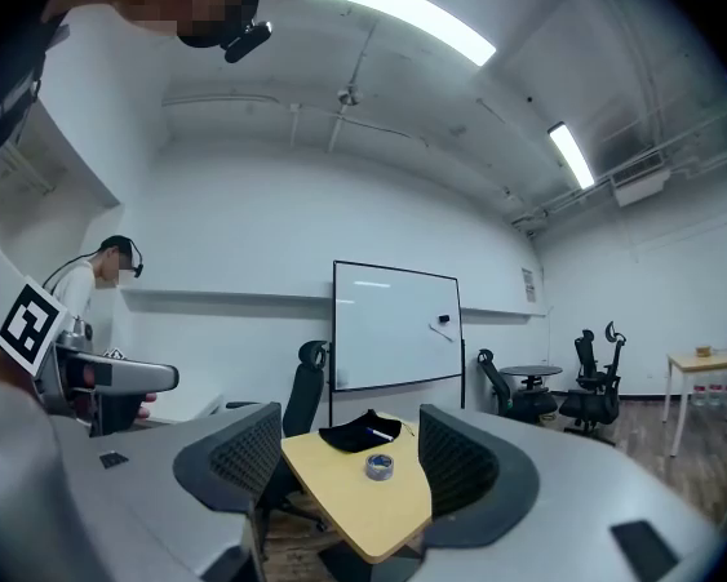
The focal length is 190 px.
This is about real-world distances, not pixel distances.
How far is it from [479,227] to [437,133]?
133.1cm

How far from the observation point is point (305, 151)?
1.661 metres

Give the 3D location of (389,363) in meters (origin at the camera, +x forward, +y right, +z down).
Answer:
(1.319, 0.187, 0.511)

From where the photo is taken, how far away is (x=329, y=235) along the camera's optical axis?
5.058 feet

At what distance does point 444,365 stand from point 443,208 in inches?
71.04

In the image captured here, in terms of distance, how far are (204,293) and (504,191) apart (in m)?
3.405

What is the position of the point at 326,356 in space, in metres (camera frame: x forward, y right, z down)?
(1.134, -0.228, 0.403)

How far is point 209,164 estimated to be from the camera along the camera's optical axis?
1272 millimetres

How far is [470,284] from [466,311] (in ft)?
1.015

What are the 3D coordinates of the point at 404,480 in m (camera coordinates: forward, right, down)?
(0.424, 0.134, 0.560)

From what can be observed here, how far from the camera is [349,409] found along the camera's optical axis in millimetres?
1383

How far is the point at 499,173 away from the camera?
7.275 ft

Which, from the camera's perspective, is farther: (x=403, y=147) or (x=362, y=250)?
(x=403, y=147)

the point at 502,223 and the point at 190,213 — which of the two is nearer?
the point at 190,213

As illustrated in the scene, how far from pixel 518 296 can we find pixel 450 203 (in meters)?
1.672

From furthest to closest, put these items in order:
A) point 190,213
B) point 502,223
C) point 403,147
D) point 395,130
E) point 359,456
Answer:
point 502,223 → point 403,147 → point 395,130 → point 190,213 → point 359,456

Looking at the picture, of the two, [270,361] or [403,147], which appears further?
[403,147]

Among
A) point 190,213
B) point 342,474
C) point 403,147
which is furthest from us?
point 403,147

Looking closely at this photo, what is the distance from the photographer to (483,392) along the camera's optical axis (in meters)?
1.964

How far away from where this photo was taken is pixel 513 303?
237.9 centimetres

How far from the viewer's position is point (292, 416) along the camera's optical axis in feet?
3.187

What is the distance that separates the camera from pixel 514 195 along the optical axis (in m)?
2.248

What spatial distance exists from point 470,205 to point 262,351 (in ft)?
10.059
